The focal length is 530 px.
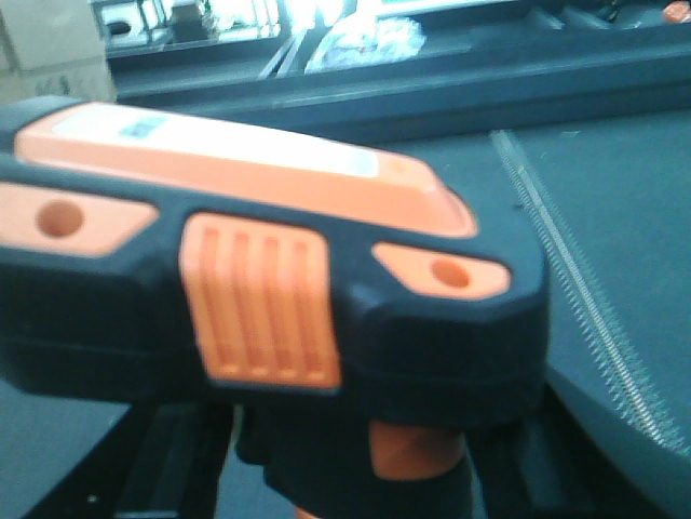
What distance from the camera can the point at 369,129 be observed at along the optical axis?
0.79 meters

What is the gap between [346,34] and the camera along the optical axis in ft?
4.90

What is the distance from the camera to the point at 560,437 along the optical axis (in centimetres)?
8.7

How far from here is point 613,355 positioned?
40.7 centimetres

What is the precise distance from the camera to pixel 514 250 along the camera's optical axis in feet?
0.26

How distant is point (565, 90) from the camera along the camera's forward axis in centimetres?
73.9

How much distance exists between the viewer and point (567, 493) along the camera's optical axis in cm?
8.2

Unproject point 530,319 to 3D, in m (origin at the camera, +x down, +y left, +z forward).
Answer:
(0.011, -0.025, 0.073)

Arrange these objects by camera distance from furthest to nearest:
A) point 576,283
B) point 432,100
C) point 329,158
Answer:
point 432,100, point 576,283, point 329,158

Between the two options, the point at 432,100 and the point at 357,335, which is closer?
the point at 357,335

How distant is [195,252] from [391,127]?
0.74 metres

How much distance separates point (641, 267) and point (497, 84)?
1.165 feet

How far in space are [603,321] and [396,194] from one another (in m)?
0.41

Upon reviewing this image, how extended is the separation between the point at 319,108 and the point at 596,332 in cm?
49.6

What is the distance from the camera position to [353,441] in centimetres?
9.5

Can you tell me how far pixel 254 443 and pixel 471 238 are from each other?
58mm

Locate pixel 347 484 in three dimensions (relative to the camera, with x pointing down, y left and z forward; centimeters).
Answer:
(4.5, 0.0, 10.1)

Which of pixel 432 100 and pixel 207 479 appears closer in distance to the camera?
pixel 207 479

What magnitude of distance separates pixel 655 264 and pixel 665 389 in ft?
0.48

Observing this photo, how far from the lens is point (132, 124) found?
0.09 meters

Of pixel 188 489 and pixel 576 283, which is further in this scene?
pixel 576 283

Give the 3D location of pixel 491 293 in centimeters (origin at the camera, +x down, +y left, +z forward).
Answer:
(0.7, -1.9, 7.1)

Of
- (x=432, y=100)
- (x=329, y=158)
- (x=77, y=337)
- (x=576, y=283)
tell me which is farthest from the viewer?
(x=432, y=100)
